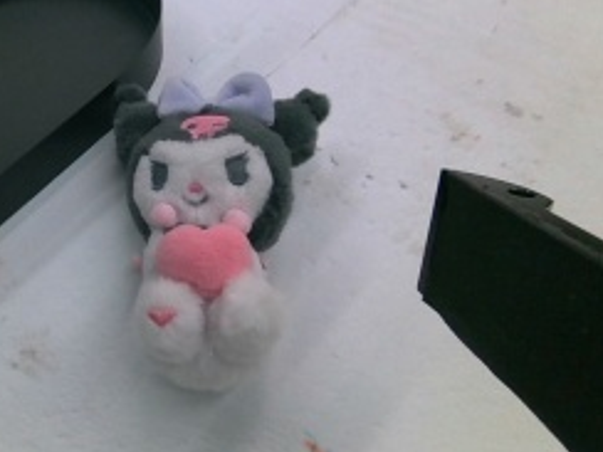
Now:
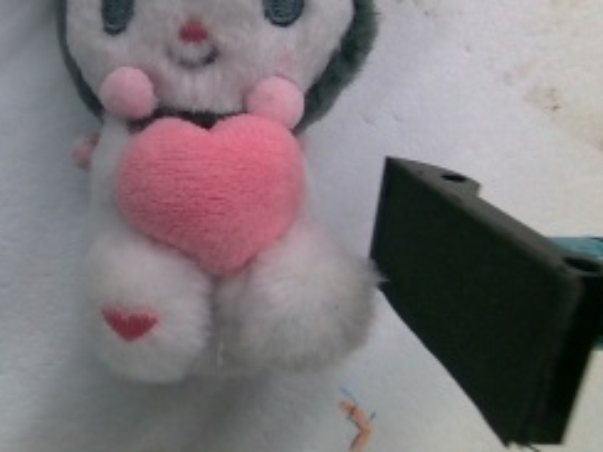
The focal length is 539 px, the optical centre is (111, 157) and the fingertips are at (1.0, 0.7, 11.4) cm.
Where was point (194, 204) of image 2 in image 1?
[194, 256]
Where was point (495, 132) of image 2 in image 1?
[392, 270]
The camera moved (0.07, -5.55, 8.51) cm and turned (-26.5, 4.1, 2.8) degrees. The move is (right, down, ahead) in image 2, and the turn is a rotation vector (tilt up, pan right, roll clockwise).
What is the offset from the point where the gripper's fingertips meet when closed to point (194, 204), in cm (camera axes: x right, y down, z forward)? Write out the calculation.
In image 1: (194, 256)
Lens distortion: small
With the camera's turn undone = (194, 256) rotated by (26.5, -4.1, -2.8) degrees = (154, -2)
Parallax in y = -2 - 204 = -206 px
Pixels from centre = -2 - 157 = -159 px
Depth = (focal length * move down - pixels from centre * move ahead) / parallax = (539 * (-5.55) - (-159) * 8.51) / (-206) = (-2991.45 - (-1353.09)) / (-206) = -1638.36 / (-206) = 8.0 cm
Right of the camera = (x - centre x) * depth / focal length = (194 - 111) * 8.0 / 539 = 1.2 cm
Down from the camera = (y - centre y) * depth / focal length = (204 - 157) * 8.0 / 539 = 0.7 cm
Offset = (right, down, depth) - fingertips = (1.2, 0.7, 8.0) - (1.0, 0.7, 11.4) = (0.2, 0.0, -3.4) cm
Would closing now pinch that exact spot? maybe
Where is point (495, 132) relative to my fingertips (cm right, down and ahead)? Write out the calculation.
In image 1: (392, 270)
Lens distortion: small
With the camera's turn undone = (392, 270) rotated by (26.5, -4.1, -2.8) degrees = (347, 3)
Parallax in x = 347 - 495 = -148 px
Pixels from centre = 347 - 111 = 236 px
Depth = (focal length * move right - pixels from centre * move ahead) / parallax = (539 * 0.07 - 236 * 8.51) / (-148) = (37.73 - 2008.36) / (-148) = -1970.63 / (-148) = 13.3 cm
Right of the camera = (x - centre x) * depth / focal length = (495 - 111) * 13.3 / 539 = 9.5 cm
Down from the camera = (y - centre y) * depth / focal length = (132 - 157) * 13.3 / 539 = -0.6 cm
Offset = (right, down, depth) - fingertips = (9.5, -0.6, 13.3) - (1.0, 0.7, 11.4) = (8.5, -1.3, 1.9) cm
Would closing now pinch that exact spot? no
